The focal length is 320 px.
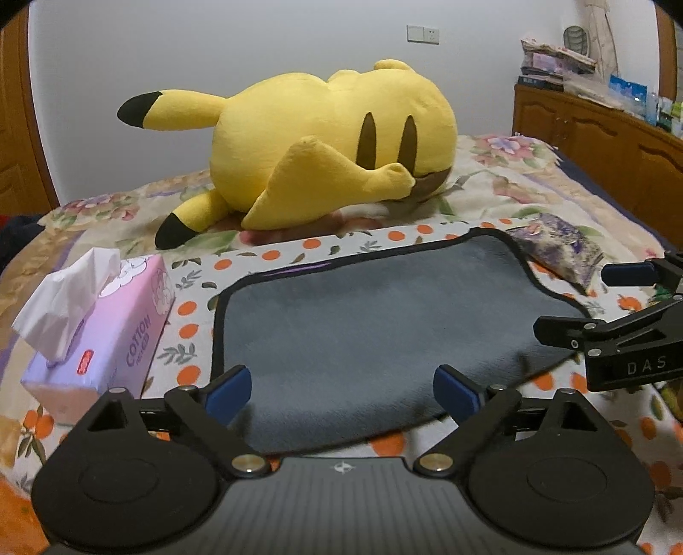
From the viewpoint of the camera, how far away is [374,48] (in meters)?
1.136

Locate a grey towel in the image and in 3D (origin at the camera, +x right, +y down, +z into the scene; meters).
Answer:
(376, 324), at (0.024, 0.021, 0.242)

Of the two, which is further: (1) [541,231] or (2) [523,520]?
(1) [541,231]

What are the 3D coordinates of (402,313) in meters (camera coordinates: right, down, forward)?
(0.046, 0.014, 0.250)

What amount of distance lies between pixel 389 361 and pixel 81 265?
0.239 meters

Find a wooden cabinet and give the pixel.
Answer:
(605,141)

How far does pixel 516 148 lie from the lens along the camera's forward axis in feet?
2.452

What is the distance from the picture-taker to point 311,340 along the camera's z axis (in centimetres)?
23.0

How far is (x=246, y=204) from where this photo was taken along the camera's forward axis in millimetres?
419

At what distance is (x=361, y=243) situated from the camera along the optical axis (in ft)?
1.204

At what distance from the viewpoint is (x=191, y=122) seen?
0.359 meters

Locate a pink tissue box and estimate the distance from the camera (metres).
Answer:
(102,328), 0.180 metres

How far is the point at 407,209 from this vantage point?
19.07 inches

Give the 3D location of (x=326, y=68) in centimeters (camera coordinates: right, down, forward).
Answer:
(-8.2, -102.6, 116.8)

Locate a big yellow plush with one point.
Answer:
(328, 144)

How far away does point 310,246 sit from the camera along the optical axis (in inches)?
14.30

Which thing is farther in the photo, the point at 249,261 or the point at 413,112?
the point at 413,112

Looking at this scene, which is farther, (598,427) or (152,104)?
(152,104)

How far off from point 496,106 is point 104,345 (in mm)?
1934

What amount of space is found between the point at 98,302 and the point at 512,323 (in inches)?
13.02

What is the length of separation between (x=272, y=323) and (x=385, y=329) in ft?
0.288
